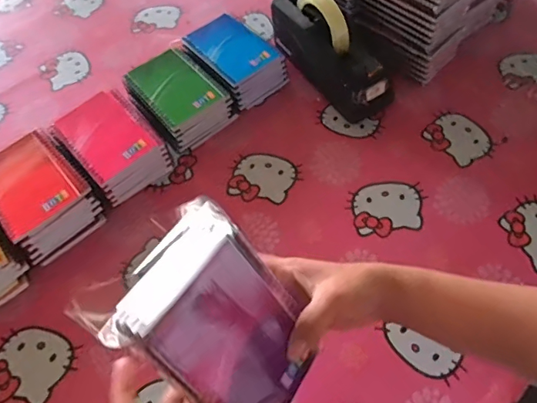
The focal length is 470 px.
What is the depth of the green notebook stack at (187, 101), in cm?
65.3
